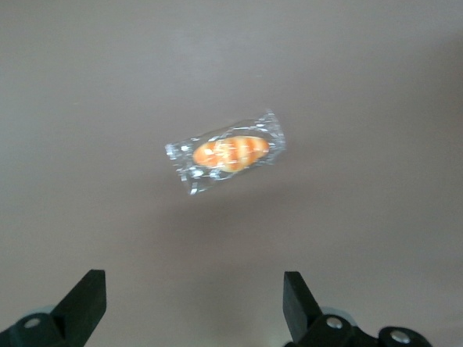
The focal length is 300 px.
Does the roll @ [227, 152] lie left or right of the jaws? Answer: right
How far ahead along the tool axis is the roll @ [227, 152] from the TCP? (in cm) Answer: 37.7cm
